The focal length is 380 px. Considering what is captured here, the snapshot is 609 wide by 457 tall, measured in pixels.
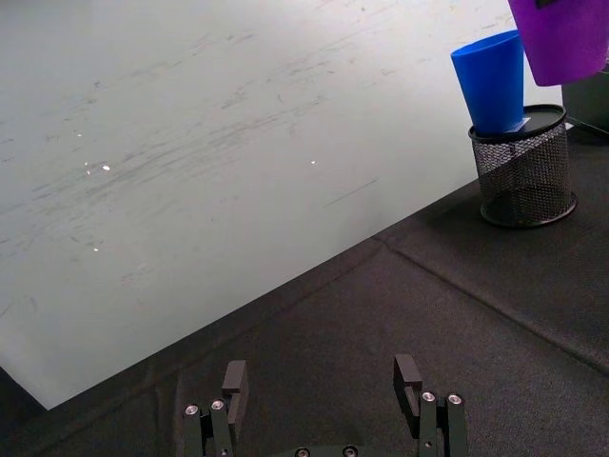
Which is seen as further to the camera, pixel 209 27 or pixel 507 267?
pixel 209 27

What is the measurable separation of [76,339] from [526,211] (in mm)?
725

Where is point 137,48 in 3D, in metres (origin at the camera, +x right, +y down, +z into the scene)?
(-0.252, -0.261, 0.557)

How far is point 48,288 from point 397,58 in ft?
2.389

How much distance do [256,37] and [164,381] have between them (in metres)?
0.514

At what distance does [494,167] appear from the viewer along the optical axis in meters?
0.370

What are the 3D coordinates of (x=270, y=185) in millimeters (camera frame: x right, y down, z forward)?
(-64, -68, 683)

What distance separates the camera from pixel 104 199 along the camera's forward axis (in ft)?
1.988

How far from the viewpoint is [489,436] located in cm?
21.5

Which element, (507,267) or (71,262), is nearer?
(507,267)

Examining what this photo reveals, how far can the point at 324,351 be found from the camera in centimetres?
32.4

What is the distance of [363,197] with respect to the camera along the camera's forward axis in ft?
2.458

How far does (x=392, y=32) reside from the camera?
0.664 metres

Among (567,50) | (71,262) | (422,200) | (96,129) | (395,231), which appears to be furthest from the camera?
(422,200)

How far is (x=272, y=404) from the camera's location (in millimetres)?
295

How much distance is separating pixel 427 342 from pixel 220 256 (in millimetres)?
477

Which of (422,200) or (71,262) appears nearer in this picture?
(71,262)

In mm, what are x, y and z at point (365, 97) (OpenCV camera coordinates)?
(110, -229, 687)

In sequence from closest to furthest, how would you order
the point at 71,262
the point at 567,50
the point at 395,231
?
the point at 567,50
the point at 395,231
the point at 71,262

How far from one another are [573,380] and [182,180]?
0.577 meters

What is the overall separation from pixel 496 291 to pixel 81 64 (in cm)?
61.2

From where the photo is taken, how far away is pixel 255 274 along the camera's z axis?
2.393 ft

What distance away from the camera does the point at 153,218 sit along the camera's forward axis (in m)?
0.639
